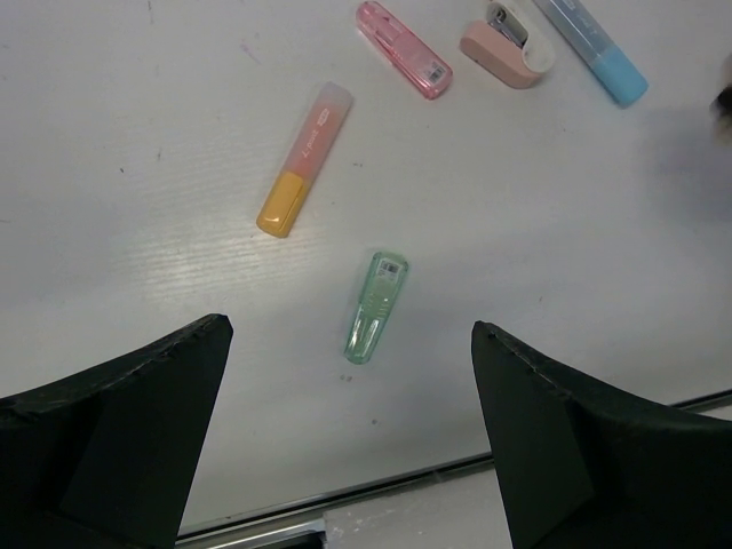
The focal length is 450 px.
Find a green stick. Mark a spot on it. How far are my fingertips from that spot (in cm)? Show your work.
Where the fingertips would meet: at (347, 329), depth: about 14.9 cm
Green stick: at (376, 307), depth: about 32.9 cm
Forward = object depth - fingertip depth = 32.9 - 14.9 = 18.0 cm
Right of the fingertips: about 1.4 cm
Down from the fingertips: about 0.4 cm
Straight-line distance = sqrt(forward^2 + right^2 + down^2) = sqrt(18.0^2 + 1.4^2 + 0.4^2) = 18.1 cm
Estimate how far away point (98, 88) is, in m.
0.314
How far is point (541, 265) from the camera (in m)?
0.353
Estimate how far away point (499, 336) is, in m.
0.122
